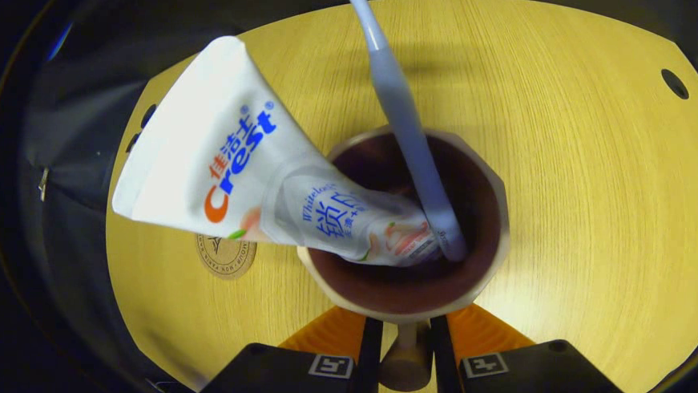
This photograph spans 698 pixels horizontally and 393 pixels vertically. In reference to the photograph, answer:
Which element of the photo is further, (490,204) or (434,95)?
(434,95)

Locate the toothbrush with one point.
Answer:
[393,90]

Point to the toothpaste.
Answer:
(241, 178)

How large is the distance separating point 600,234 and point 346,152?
0.199 m

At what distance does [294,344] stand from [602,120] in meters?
0.283

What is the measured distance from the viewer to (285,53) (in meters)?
0.257

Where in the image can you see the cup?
(405, 299)

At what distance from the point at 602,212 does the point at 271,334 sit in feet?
1.005

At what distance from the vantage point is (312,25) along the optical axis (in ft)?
0.842

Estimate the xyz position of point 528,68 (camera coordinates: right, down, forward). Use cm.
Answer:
(15.7, -13.2, 16.4)

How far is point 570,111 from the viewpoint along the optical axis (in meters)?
0.146

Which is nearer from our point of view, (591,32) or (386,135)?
(386,135)

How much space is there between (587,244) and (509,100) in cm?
14.8

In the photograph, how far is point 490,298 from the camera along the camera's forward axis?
5.91 inches

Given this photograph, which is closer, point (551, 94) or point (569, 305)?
point (569, 305)

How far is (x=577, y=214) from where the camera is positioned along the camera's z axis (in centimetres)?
13.5

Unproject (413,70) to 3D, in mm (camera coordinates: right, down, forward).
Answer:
(54, -128, 201)

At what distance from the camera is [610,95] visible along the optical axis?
0.423 feet

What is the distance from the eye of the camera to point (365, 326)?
0.334 ft

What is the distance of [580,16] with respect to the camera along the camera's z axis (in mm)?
142
